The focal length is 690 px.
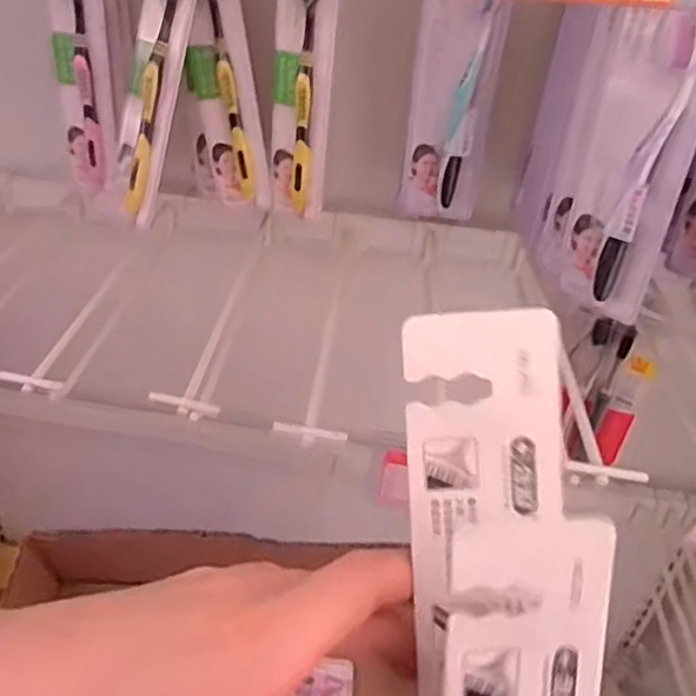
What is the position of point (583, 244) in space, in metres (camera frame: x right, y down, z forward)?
(0.152, -0.071, 0.475)

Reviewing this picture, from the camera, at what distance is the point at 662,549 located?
104.0cm

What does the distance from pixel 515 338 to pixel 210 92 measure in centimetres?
37.8

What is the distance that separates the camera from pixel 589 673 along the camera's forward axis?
0.21 meters

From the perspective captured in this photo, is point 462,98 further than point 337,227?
No

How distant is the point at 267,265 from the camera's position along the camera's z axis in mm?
649

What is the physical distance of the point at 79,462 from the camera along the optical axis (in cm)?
112.3

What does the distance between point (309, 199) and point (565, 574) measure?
0.39 meters

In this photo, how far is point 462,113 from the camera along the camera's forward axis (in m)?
0.51

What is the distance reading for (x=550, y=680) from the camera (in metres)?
0.21

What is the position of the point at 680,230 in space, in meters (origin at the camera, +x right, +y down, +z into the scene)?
(0.237, -0.089, 0.531)

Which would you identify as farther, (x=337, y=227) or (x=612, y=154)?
(x=337, y=227)

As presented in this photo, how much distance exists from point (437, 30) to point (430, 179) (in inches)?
4.66

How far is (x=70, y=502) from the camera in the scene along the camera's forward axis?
3.693 feet

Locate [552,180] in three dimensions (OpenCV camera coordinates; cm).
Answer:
(14.0, -11.8, 49.3)

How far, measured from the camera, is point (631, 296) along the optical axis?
0.47 m

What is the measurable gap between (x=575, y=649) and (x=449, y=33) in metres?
0.41

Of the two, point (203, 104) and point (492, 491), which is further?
point (203, 104)

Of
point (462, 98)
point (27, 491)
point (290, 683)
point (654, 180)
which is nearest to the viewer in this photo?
point (290, 683)

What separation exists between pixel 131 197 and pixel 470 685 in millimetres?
394

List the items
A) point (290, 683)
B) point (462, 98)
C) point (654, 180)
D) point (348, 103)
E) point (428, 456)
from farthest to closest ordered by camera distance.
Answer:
1. point (348, 103)
2. point (462, 98)
3. point (654, 180)
4. point (428, 456)
5. point (290, 683)

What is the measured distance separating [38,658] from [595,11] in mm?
423

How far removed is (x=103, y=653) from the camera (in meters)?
0.18
